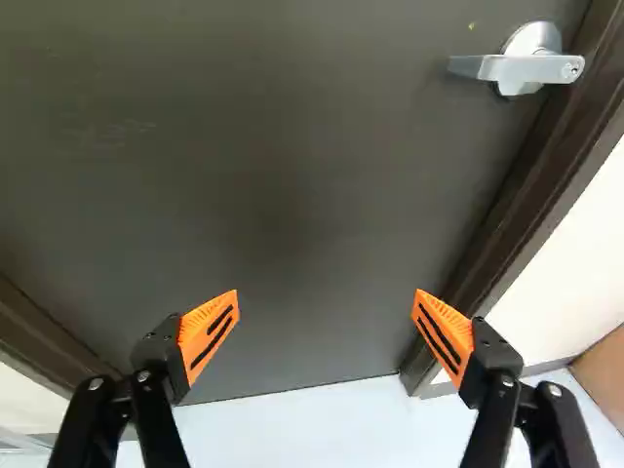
What's the range from the camera to the door at [264, 175]? Write 'missing' for anything that's not in the picture. 34.5 centimeters.
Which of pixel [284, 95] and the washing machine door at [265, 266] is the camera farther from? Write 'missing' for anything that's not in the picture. missing
What is the depth value of pixel [149, 433]? 8.3 centimeters.
Estimate how far from the lens pixel [417, 446] is. 72.4 centimeters.
